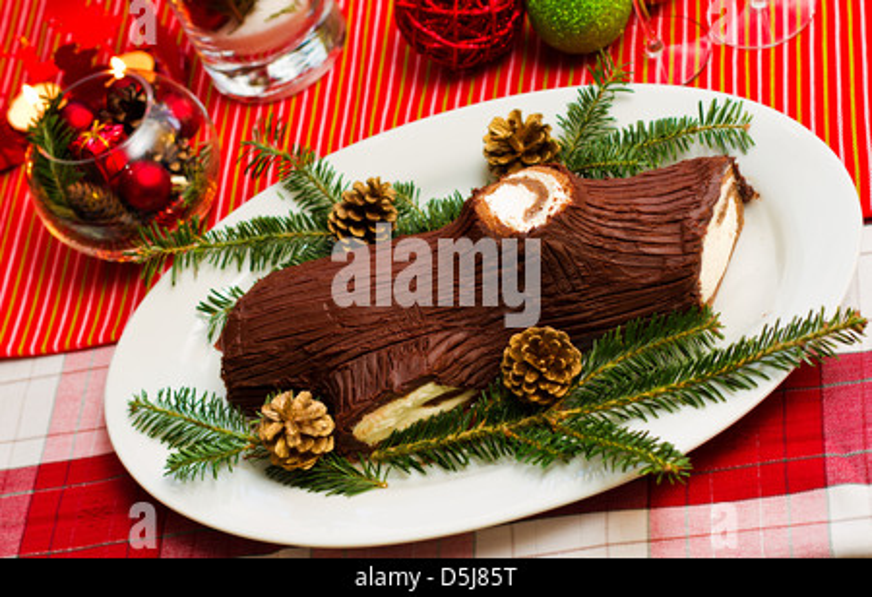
(1) How far is the yule log cake seen at (467, 344) to the small pine cone on plate seen at (295, 431)? Use a full sentence.
Solution: The distance of the yule log cake seen at (467, 344) from the small pine cone on plate seen at (295, 431) is about 3.7 inches.
(2) How far away does the yule log cake sit from the point where this was shot? Use a full sentence.
Solution: The camera is separated from the yule log cake by 29.3 inches.
(3) From the camera, how far is the pine cone seen at (539, 365)? Use a full sentence.
Solution: The estimated depth of the pine cone seen at (539, 365) from the camera is 28.5 inches.
(4) The glass candle holder seen at (121, 161) is how far from the camera? Use a full sentence.
Solution: The photo places the glass candle holder seen at (121, 161) at a depth of 32.9 inches.
(5) How far into the scene is the small pine cone on plate seen at (295, 431), counting from the camera? Use a full sentence.
Solution: The depth of the small pine cone on plate seen at (295, 431) is 28.7 inches.
(6) From the pine cone seen at (539, 365), how far is the glass candle holder seen at (121, 161)? Use a full sentence.
Solution: The vector from the pine cone seen at (539, 365) to the glass candle holder seen at (121, 161) has a length of 10.7 inches.
(7) What's the straight distance from the surface at (768, 477) over to the surface at (196, 241)? Use a full sentence.
Solution: The actual distance between the surface at (768, 477) and the surface at (196, 241) is close to 13.1 inches.
(8) How far away does the surface at (818, 390) sit from the point where this was shot? Tell me briefly.
Solution: The surface at (818, 390) sits 29.6 inches from the camera.
